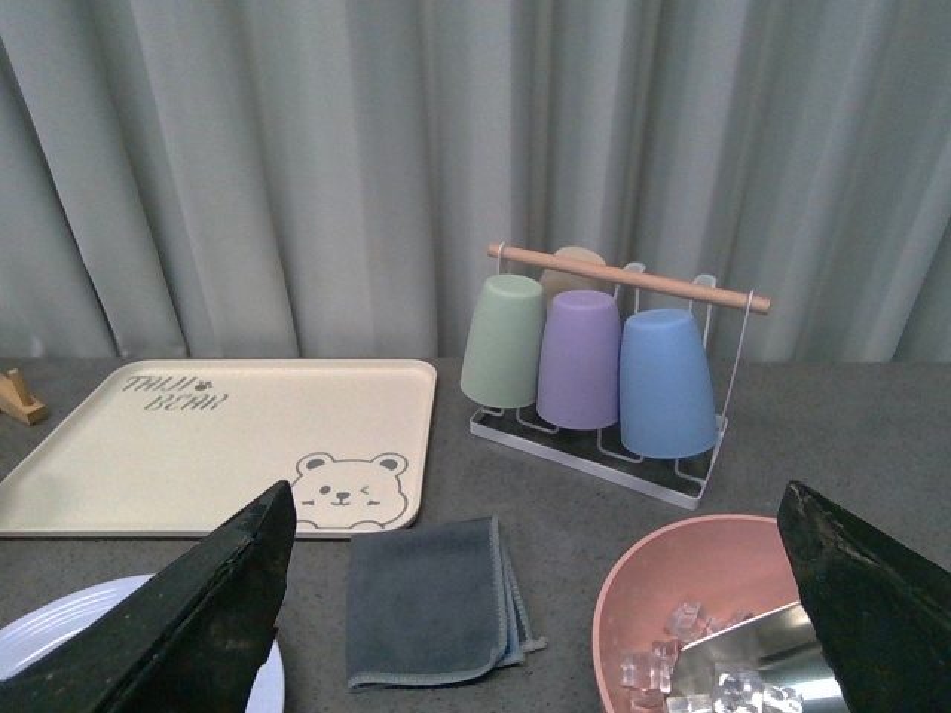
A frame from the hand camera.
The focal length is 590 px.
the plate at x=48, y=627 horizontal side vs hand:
Left
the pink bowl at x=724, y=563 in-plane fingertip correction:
15.1 cm right, 23.1 cm down
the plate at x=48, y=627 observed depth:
39.6 cm
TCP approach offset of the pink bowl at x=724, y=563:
18.8 cm
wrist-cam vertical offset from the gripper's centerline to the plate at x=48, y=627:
28.3 cm down
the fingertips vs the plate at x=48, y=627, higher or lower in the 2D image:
Higher
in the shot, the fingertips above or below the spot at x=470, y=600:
Above
